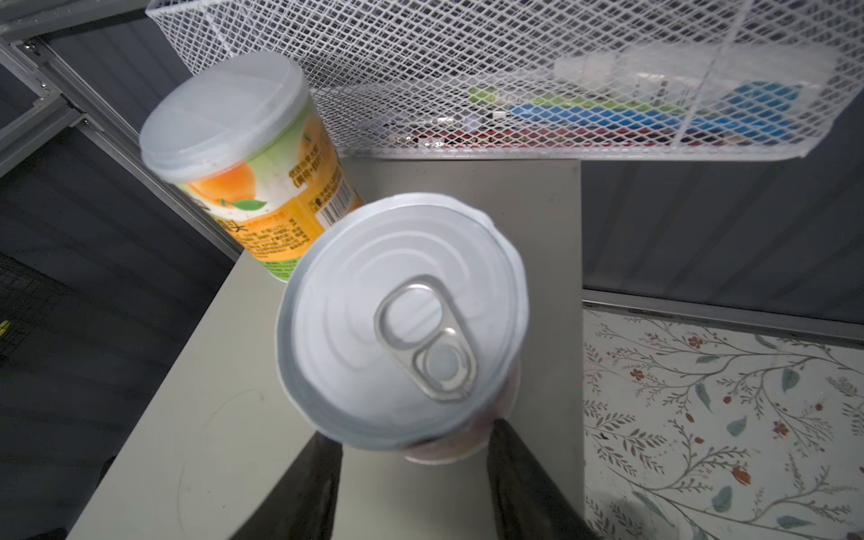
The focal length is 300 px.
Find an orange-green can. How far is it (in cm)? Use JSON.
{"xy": [235, 139], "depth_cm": 11.5}
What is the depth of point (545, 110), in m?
0.201
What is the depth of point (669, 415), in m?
0.387
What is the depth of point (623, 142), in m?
0.175
